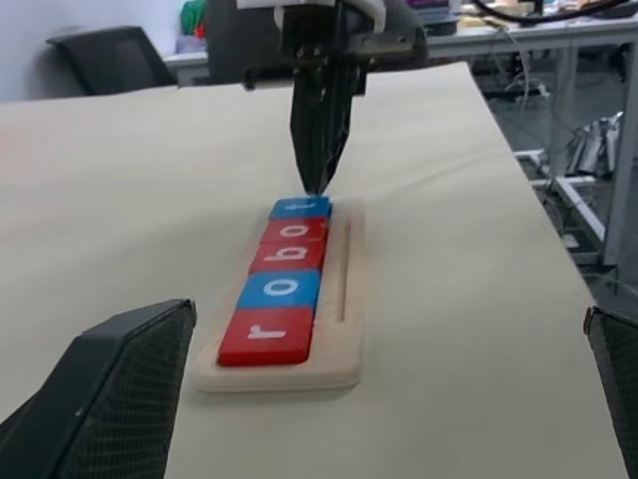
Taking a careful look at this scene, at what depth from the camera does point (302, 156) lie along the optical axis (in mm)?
324

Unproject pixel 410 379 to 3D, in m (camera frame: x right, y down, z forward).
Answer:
(0.031, 0.047, 0.192)

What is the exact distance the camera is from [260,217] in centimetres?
33.1

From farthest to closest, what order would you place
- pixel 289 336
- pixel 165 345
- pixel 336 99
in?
pixel 336 99 > pixel 289 336 > pixel 165 345

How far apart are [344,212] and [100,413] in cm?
25.0

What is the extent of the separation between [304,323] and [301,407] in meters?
0.035

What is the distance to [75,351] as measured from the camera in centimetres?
7.3

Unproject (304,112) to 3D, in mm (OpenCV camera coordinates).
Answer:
(-7, -67, 313)

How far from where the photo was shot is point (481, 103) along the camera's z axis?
543mm

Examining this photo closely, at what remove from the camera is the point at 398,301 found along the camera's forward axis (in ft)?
0.786

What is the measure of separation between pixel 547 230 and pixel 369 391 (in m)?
0.150

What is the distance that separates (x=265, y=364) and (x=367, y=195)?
0.557 feet

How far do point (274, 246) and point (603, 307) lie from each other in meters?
0.193

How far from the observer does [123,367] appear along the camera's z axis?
0.071 meters

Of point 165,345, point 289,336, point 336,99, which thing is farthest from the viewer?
point 336,99

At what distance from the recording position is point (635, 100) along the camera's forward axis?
1345 mm

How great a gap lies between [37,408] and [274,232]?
9.00 inches

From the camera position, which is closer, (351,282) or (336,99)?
(351,282)

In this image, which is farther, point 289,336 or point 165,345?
point 289,336

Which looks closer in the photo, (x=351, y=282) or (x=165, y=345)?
(x=165, y=345)

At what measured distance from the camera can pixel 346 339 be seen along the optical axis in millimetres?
204

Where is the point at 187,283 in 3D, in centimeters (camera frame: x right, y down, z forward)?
(-6.1, 2.1, 27.6)

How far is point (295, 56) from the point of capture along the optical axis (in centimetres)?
29.4
